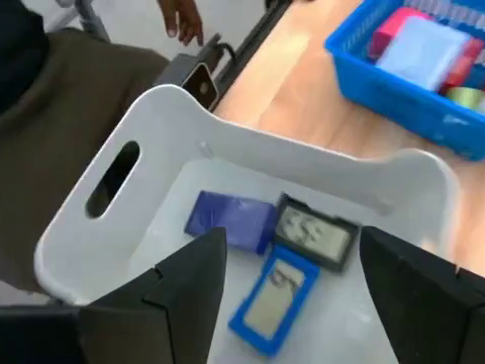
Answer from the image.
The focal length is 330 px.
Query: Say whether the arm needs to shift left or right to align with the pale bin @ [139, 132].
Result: left
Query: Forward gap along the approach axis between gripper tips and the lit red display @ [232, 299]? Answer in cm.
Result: not in this picture
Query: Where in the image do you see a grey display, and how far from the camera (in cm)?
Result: [315, 235], 22.4 centimeters
